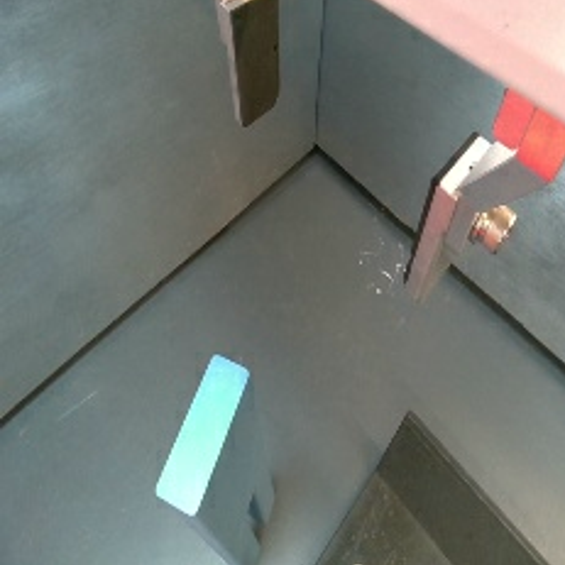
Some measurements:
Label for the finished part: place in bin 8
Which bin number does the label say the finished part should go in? The label says it should go in bin 8.
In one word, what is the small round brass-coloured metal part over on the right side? Screw
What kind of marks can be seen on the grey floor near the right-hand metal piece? There is a cluster of small, whitish scratches or scuffs on the floor there.
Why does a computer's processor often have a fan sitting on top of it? The fan blows away the heat the processor makes so that it doesn't overheat.
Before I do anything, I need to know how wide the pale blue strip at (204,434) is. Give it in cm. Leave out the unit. 1.5
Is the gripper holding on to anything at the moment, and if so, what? Nothing
